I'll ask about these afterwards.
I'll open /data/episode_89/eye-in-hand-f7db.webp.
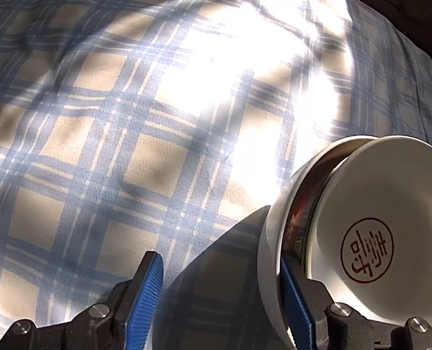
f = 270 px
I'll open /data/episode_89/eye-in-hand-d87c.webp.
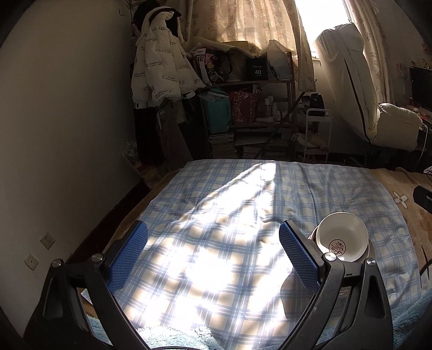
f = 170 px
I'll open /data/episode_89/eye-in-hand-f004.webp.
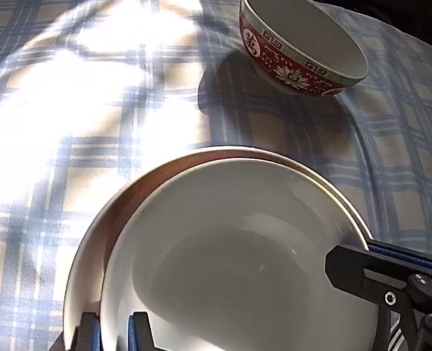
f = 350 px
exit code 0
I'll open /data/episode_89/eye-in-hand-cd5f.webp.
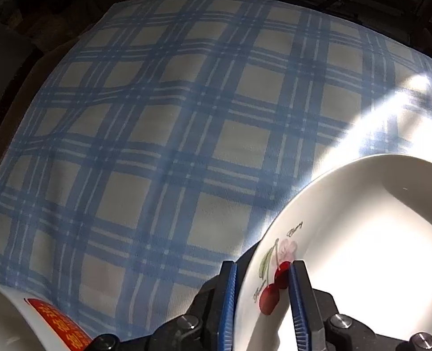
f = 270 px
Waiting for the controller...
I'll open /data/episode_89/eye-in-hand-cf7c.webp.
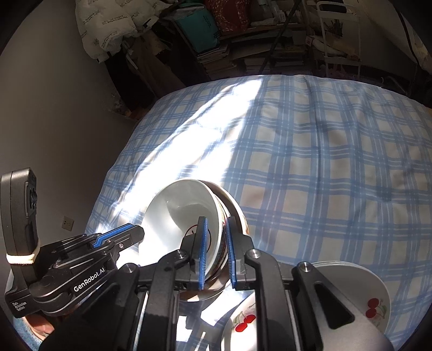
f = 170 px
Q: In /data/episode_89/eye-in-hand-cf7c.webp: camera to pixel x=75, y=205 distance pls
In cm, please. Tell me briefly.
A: Pixel x=75, y=205 has a depth from the camera of 84.8 cm.
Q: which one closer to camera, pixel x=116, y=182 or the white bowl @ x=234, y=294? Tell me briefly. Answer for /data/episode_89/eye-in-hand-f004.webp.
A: Between pixel x=116, y=182 and the white bowl @ x=234, y=294, the lens is nearest to the white bowl @ x=234, y=294.
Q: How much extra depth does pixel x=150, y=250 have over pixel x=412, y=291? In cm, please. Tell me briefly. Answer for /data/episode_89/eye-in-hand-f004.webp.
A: Depth-wise, pixel x=150, y=250 exceeds pixel x=412, y=291 by 2.2 cm.
